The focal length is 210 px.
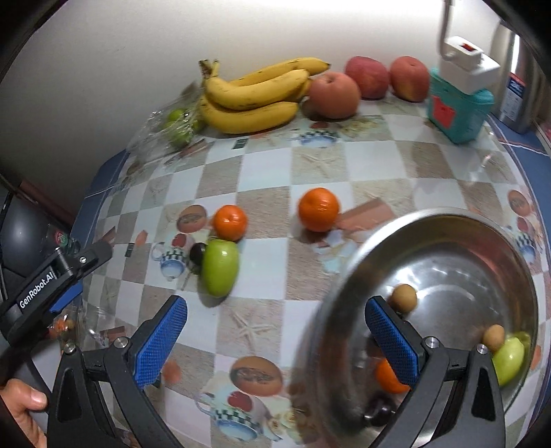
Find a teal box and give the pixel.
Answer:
[458,110]

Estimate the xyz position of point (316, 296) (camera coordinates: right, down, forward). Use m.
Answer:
(0.037, 0.052, 0.180)

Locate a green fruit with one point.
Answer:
[509, 355]

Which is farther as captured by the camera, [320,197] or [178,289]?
[178,289]

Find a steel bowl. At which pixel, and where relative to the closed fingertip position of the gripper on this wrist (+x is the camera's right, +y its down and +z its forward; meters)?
(348, 275), offset (0.053, -0.008, 0.017)

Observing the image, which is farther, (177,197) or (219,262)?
(177,197)

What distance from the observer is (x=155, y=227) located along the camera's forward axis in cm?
28.3

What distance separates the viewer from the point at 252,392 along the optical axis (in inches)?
6.21

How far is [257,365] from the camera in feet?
0.55

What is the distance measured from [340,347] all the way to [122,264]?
13.22 inches

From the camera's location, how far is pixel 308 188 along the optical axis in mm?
225

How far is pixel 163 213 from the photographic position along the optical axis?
289mm

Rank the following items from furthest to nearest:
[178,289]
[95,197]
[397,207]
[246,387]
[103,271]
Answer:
[95,197] > [103,271] > [178,289] > [397,207] > [246,387]

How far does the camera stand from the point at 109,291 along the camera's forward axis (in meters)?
0.27

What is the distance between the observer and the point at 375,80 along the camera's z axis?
221 millimetres

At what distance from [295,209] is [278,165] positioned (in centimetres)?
6.7

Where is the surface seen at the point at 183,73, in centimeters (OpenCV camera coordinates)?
(-19.4, -34.6, 31.7)

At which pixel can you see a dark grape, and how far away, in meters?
[198, 254], 0.214 meters

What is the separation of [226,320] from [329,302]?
0.11 m

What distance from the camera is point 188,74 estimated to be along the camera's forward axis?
32.1cm

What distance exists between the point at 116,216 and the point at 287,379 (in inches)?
16.37
